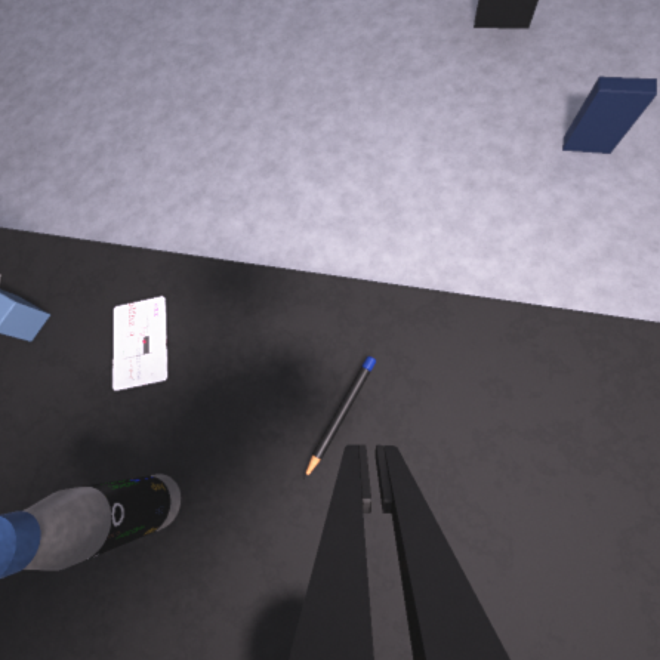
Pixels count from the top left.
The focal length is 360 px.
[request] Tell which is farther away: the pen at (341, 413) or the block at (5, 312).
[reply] block
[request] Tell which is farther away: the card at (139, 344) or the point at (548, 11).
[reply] point at (548, 11)
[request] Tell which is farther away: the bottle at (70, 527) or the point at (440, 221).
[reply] point at (440, 221)
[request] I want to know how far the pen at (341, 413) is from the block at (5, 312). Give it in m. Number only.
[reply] 0.327
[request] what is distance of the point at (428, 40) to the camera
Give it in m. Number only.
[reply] 1.528
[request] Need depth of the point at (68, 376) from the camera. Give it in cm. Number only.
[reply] 35.7
